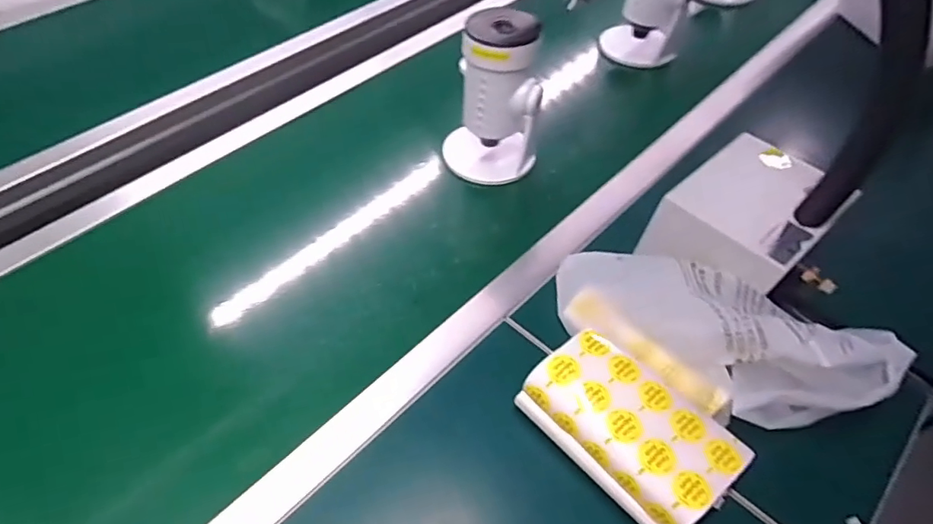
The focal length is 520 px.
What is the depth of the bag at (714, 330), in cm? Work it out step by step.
Edges: (557, 273), (894, 394)
Actual size ≈ 33.5 cm
Apparent size = √((894 − 557)² + (394 − 273)²) = 358 px
Distance from the camera = focal length × actual size / apparent size = 520 × 33.5 / 358 = 48.7 cm
